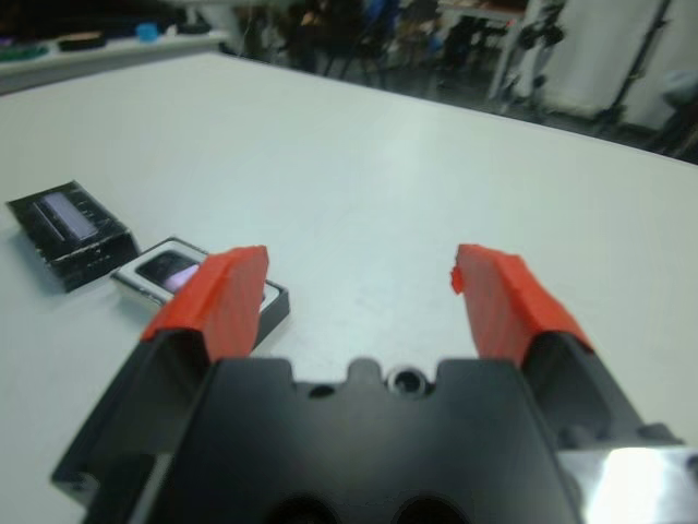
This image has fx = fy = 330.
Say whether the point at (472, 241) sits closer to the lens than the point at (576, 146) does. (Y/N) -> Y
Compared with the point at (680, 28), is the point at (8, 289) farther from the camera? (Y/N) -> N
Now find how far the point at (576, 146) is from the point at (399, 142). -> roughly 24.7 cm
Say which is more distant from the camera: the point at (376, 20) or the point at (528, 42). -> the point at (376, 20)
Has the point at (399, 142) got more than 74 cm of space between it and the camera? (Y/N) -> N
